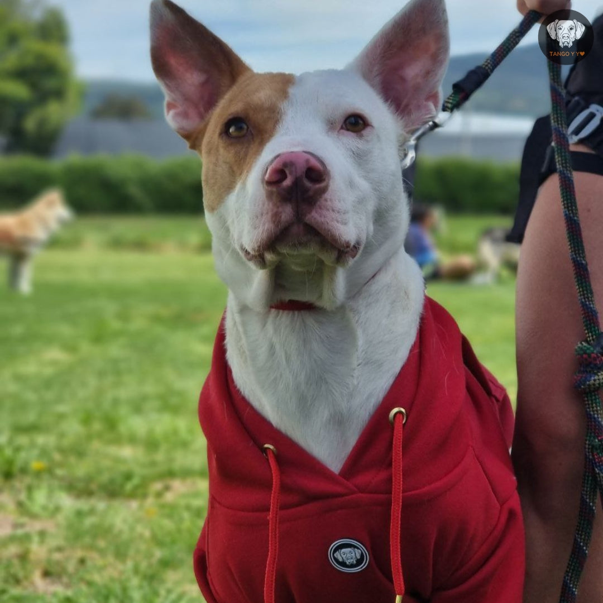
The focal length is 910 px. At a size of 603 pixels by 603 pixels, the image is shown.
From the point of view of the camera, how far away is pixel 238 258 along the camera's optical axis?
7.91ft

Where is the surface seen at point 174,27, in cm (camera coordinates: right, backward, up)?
(-37, -265, 80)

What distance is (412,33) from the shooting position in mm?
2572

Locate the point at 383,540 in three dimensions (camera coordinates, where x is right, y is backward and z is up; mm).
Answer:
(198, -2197, -577)

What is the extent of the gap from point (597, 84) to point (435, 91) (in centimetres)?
45

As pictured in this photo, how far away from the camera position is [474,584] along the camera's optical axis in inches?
87.4

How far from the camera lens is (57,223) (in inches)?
655

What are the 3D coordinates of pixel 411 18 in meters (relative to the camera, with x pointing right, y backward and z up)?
(0.31, -2.54, 0.79)

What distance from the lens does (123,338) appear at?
9664 mm

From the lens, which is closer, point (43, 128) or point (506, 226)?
point (506, 226)

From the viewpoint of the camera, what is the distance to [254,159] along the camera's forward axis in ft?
7.57

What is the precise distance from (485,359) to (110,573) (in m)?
5.14

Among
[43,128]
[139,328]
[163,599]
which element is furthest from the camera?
[43,128]

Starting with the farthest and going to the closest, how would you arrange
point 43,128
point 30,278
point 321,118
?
point 43,128 > point 30,278 > point 321,118

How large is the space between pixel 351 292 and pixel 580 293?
602mm

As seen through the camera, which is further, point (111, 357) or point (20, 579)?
point (111, 357)

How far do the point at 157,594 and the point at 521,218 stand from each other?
194cm

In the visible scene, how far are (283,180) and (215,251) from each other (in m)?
0.46

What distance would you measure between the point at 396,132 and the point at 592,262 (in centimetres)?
65

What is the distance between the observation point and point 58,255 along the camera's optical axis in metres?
21.1

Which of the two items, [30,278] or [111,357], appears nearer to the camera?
[111,357]

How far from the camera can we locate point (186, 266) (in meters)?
18.5

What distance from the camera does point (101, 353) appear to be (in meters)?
8.83
